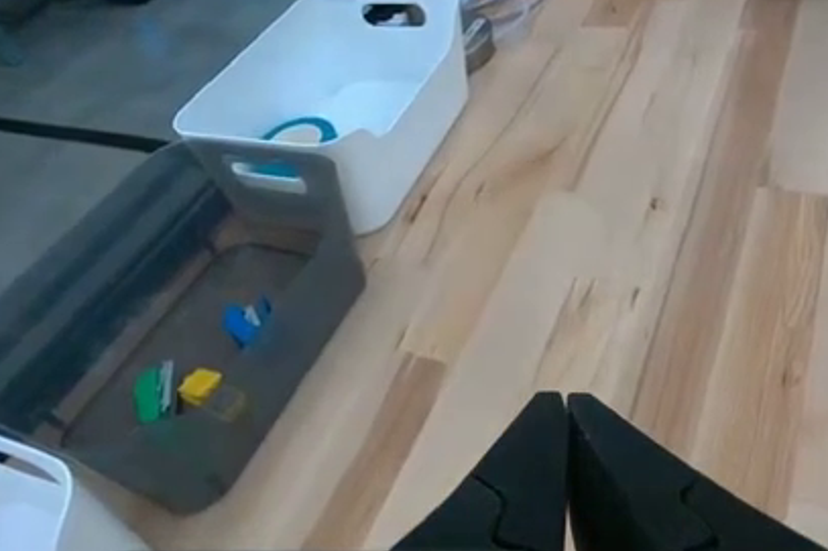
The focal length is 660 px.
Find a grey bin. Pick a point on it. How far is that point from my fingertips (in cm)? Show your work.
Where the fingertips would meet: at (567, 420), depth ≈ 11.0 cm
Grey bin: at (192, 245), depth ≈ 44.5 cm
Forward = object depth - fingertip depth = 44.5 - 11.0 = 33.5 cm
Right of the fingertips ≈ -22.3 cm
Down from the fingertips ≈ -6.0 cm
Total distance = √(forward² + right² + down²) = √(33.5² + (-22.3)² + (-6.0)²) = 40.7 cm
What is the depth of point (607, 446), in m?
0.084
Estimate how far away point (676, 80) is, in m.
0.501
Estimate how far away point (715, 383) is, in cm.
32.8
